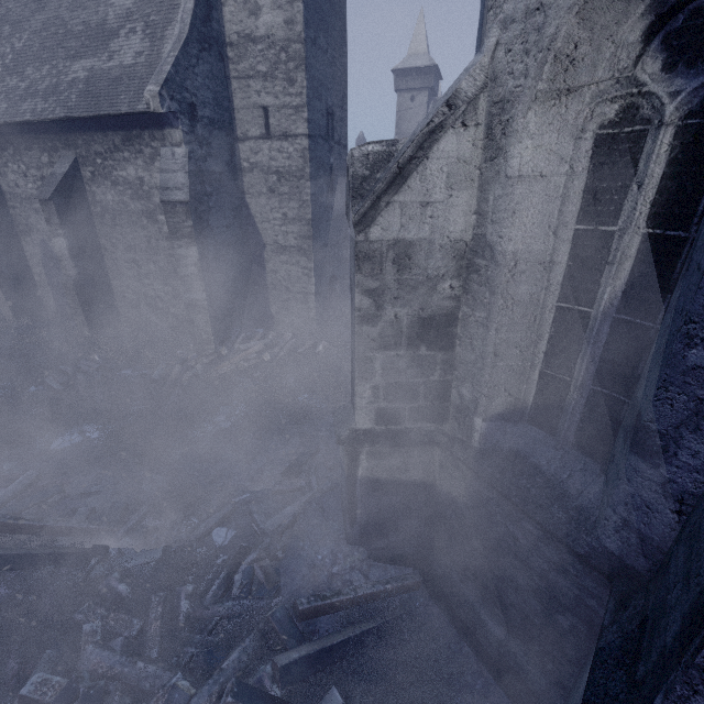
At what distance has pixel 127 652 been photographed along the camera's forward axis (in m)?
3.88

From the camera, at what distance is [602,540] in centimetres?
281

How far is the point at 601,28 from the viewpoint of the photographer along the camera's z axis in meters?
2.29

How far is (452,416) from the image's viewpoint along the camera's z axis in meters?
4.18

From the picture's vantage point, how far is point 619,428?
2.96 m

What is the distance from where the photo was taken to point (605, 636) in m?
2.37

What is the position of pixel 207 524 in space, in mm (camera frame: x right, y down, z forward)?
(-2305, 2743, 5609)

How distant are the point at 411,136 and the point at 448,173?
45 centimetres

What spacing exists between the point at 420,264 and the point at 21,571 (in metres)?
6.65

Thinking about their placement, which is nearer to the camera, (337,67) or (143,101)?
(143,101)

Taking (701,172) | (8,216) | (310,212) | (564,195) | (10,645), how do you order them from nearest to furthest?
(701,172) → (564,195) → (10,645) → (310,212) → (8,216)

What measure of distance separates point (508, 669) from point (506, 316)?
3950mm

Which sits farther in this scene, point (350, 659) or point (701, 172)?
point (350, 659)

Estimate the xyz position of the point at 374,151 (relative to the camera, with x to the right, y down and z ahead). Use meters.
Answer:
(0.20, -1.82, 3.20)

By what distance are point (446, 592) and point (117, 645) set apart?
394 cm

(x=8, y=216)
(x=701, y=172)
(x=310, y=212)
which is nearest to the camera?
(x=701, y=172)

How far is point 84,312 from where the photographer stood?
469 inches

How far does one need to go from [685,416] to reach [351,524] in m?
3.92

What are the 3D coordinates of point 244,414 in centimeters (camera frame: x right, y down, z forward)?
(-247, 143, 811)

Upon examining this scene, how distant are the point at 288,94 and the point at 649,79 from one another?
413 inches

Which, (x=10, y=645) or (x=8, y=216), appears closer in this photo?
(x=10, y=645)

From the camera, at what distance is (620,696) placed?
2.00 meters

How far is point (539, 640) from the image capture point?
3.61m
